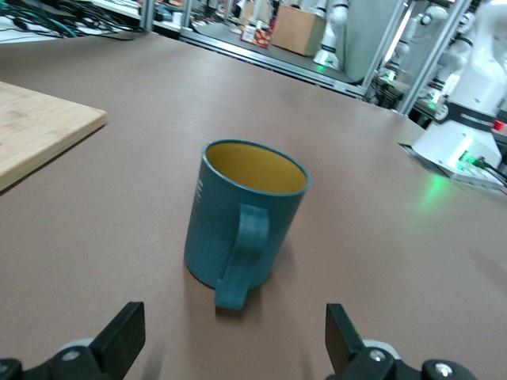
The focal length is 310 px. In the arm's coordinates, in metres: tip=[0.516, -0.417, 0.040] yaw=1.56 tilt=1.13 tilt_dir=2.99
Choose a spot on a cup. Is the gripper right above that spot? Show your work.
Cup: pixel (268, 194)
Where the gripper would land: (218, 358)
Gap right in the picture ≈ 0.005 m
Gap up in the picture ≈ 0.049 m
Picture right, in the arm's axes = (cos(yaw), sin(yaw)) = (cos(1.56), sin(1.56)) = (0.011, 1.000)
Picture up, in the arm's axes = (-sin(yaw), cos(yaw)) = (-1.000, 0.011)
Move = gap right × picture right + gap up × picture up = 0.005 × (0.011, 1.000) + 0.049 × (-1.000, 0.011) = (-0.049, 0.006) m
Goal = tip + move = (0.516, -0.417) + (-0.049, 0.006) = (0.467, -0.411) m
Distance to move = √((-0.049)² + 0.006²) = 0.049 m
Lined up (within 0.02 m)? 0.049 ≥ 0.02, so no
